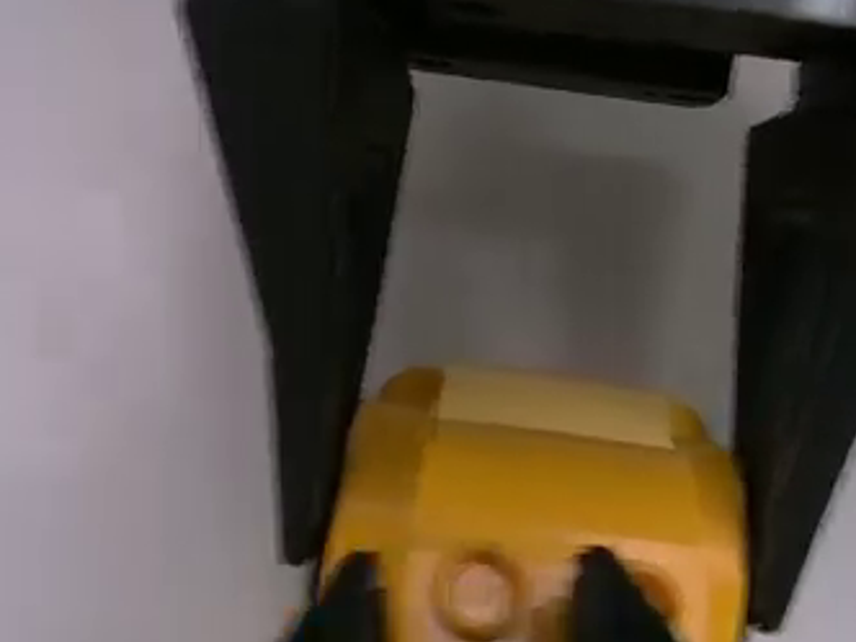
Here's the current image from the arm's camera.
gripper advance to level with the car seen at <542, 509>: 0.016 m
